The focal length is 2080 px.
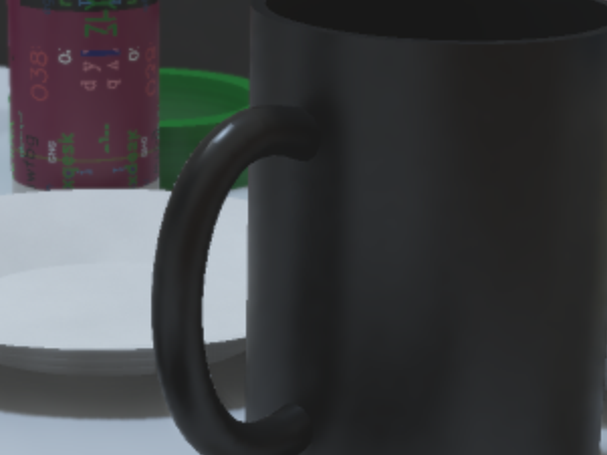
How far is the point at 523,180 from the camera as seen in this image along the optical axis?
15.77 inches

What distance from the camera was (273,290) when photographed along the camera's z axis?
0.42 meters

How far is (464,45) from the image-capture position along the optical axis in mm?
390

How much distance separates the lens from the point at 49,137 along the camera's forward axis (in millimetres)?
636

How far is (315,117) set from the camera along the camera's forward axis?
1.325 feet
